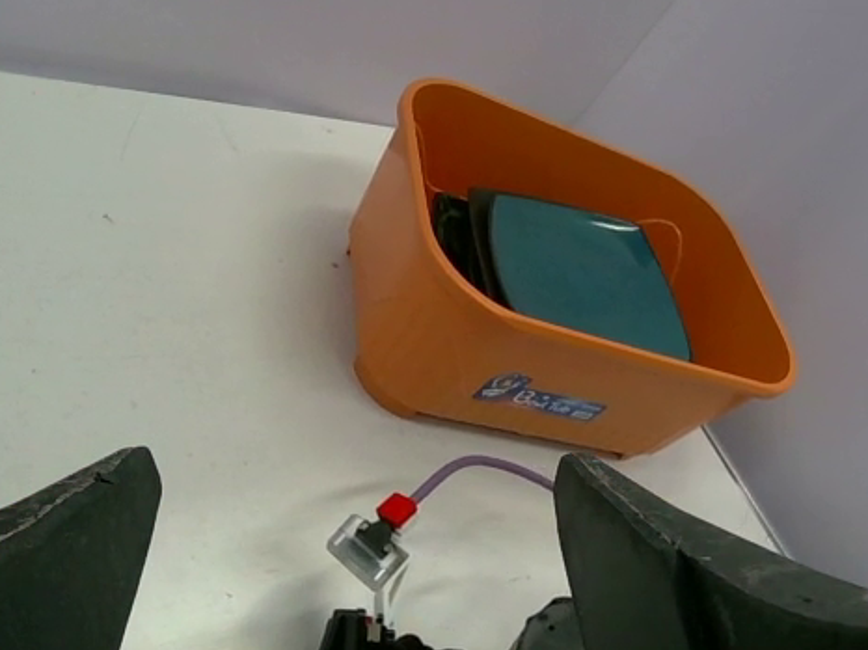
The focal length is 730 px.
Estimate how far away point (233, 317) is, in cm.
60.2
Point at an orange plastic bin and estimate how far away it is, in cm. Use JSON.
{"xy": [436, 341], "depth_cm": 53.5}
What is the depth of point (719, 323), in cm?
71.7
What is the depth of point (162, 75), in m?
0.712
